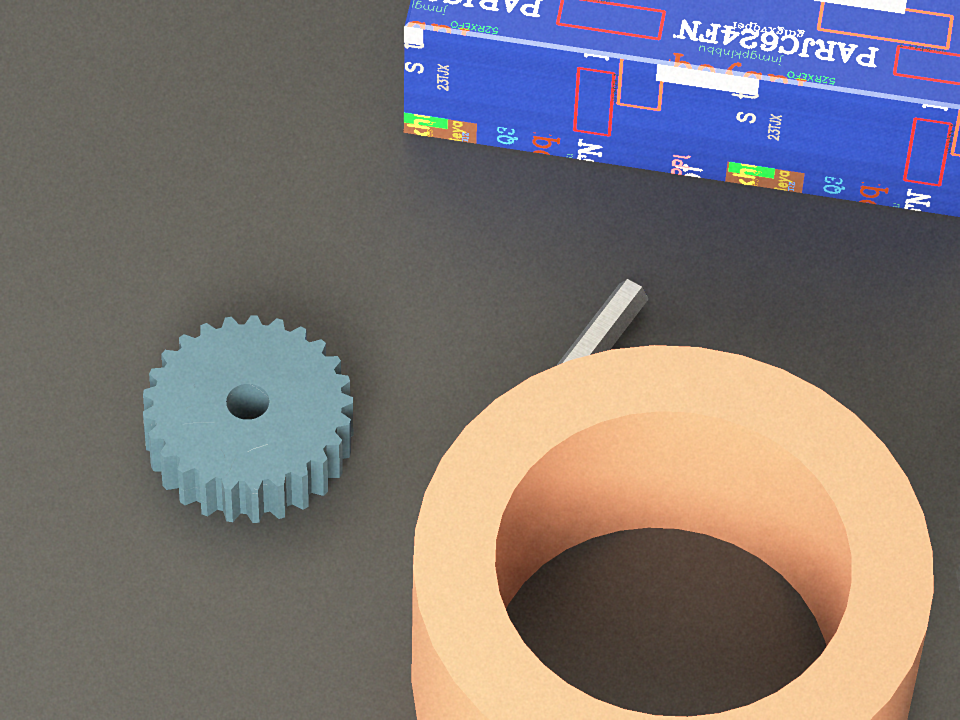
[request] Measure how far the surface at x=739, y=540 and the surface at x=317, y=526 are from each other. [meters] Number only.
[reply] 0.096
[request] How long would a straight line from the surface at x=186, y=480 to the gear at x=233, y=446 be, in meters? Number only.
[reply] 0.013
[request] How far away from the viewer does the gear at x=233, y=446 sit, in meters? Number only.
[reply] 0.936
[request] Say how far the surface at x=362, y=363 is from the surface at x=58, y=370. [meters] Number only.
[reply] 0.071
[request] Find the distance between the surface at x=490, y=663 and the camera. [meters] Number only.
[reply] 0.866
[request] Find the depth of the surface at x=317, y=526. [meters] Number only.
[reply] 0.941
